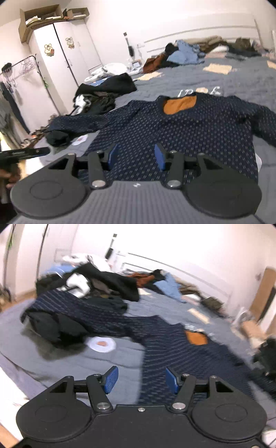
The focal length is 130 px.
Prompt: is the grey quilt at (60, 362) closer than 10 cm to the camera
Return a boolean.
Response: False

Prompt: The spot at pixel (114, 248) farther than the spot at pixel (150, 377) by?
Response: Roughly 140.2 cm farther from the camera.

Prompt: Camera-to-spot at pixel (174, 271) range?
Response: About 168.1 cm.

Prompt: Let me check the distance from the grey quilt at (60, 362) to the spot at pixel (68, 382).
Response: approx 20.3 cm

